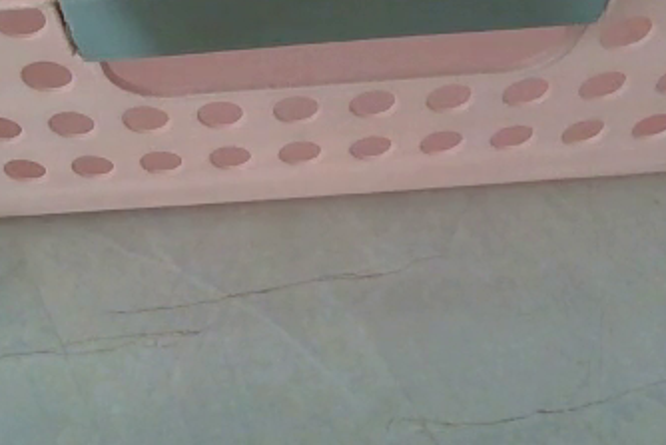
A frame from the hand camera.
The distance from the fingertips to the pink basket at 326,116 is 7 centimeters.
